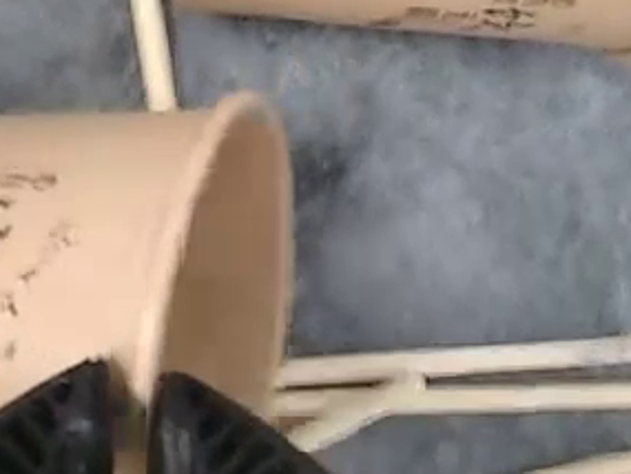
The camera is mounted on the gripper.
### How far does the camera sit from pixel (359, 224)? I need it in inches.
8.7

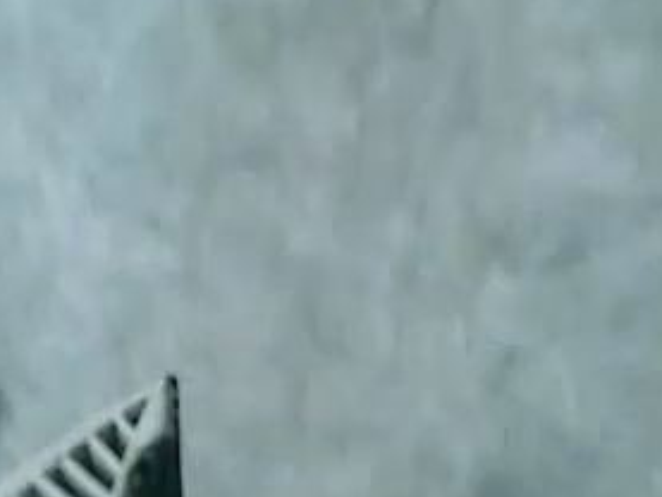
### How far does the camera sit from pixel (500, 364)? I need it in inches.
6.9

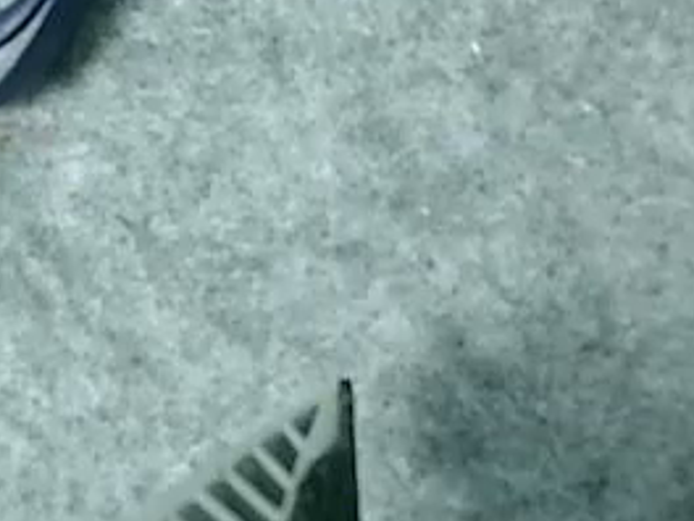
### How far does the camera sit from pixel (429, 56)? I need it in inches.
4.8

